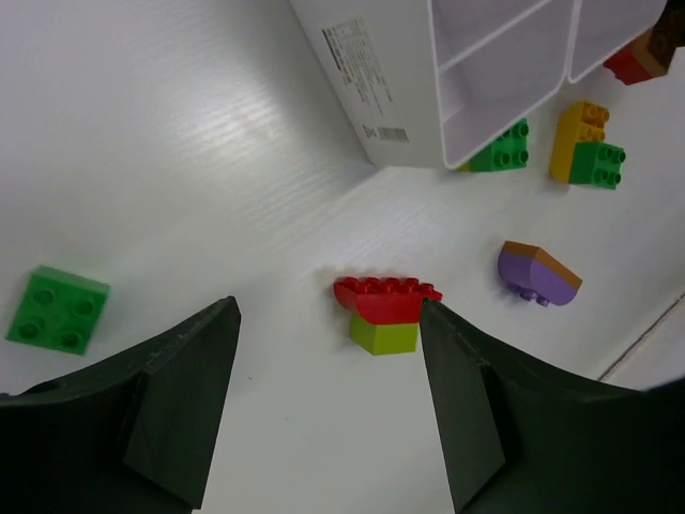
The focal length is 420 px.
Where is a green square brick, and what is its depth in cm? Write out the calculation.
Position in the image: (60, 307)
Edges: (46, 347), (70, 274)
Span in pixels = sqrt((70 - 46)**2 + (347 - 274)**2) = 77 px
True span ~ 3.4 cm
Distance from the camera = focal length * true span / span in pixels = 420 * 3.4 / 77 = 18.5 cm
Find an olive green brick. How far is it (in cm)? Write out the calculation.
Position in the image: (381, 339)
Edges: (380, 354), (385, 325)
Span in pixels = sqrt((385 - 380)**2 + (354 - 325)**2) = 29 px
True span ~ 1.9 cm
Distance from the camera = focal length * true span / span in pixels = 420 * 1.9 / 29 = 27.5 cm
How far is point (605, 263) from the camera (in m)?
0.392
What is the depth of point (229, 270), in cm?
23.6
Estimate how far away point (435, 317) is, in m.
0.128
